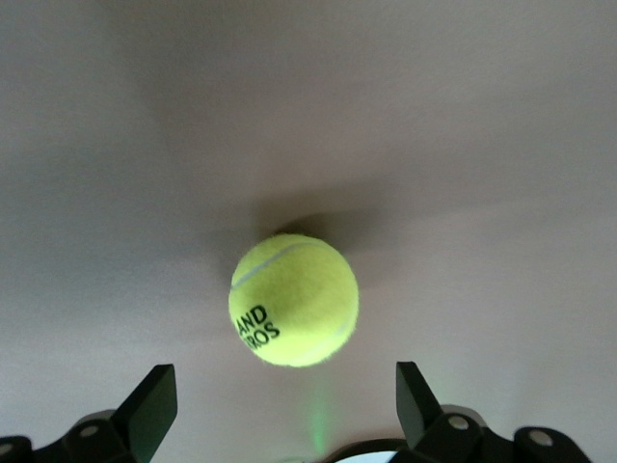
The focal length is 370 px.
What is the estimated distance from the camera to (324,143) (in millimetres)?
169

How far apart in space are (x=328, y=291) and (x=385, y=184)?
61mm

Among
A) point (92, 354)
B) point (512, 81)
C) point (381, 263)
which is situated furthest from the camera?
point (92, 354)

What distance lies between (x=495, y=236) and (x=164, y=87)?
7.34 inches

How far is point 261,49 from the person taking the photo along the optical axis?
0.141m

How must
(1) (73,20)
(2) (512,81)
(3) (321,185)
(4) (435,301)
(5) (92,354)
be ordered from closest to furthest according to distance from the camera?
(1) (73,20)
(2) (512,81)
(3) (321,185)
(4) (435,301)
(5) (92,354)

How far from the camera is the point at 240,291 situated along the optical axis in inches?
6.65

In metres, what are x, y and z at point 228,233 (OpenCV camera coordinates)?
(-0.045, 0.000, 0.203)

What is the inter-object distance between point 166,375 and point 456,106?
0.525 feet

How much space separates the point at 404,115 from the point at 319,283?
0.268ft

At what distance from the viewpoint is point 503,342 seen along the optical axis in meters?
0.291

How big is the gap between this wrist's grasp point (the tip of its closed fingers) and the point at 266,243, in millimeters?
58

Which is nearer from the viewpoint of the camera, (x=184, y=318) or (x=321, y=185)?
(x=321, y=185)

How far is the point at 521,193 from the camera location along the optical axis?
0.192 meters

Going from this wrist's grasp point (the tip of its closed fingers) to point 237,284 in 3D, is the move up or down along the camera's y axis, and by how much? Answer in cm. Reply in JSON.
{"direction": "up", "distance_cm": 3.6}

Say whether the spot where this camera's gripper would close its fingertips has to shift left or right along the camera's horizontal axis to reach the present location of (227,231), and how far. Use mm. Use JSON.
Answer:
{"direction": "left", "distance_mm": 34}

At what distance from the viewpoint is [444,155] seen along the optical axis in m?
0.175

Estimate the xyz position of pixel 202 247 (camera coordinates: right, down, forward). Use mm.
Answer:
(-60, 8, 209)

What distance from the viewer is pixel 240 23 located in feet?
0.442

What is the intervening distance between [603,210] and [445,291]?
9.8cm

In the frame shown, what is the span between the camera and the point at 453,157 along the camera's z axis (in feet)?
0.579

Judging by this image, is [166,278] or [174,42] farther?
[166,278]

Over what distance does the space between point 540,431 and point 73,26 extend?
0.195 meters

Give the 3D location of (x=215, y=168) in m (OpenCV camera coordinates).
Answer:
(-0.045, -0.030, 0.175)

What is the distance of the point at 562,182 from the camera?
18.9 centimetres

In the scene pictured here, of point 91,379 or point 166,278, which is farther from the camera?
point 91,379

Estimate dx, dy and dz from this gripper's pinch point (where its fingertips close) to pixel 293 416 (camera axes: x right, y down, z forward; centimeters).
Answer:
(-0.6, 12.2, 20.5)
